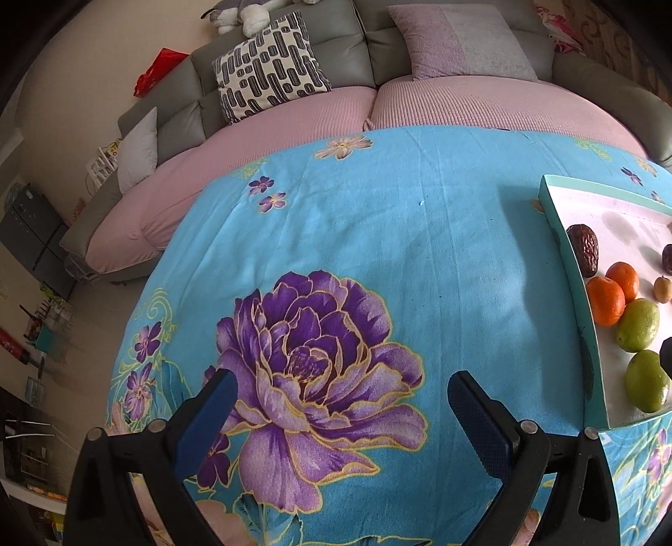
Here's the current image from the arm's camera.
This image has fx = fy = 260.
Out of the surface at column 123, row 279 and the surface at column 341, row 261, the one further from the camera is the surface at column 123, row 279.
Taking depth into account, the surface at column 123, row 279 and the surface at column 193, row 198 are 89 centimeters apart.
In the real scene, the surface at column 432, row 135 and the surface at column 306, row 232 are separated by 24 centimeters, point to point.
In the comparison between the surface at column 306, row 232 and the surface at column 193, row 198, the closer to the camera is the surface at column 306, row 232.
